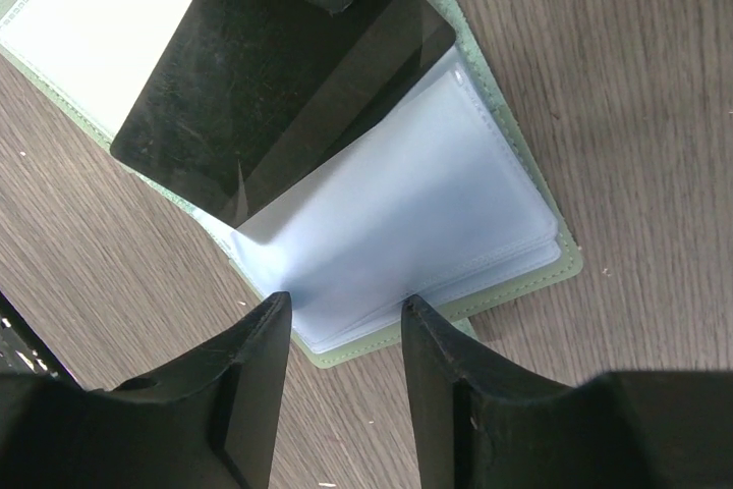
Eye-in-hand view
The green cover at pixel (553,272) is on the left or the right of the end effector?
My answer: right.
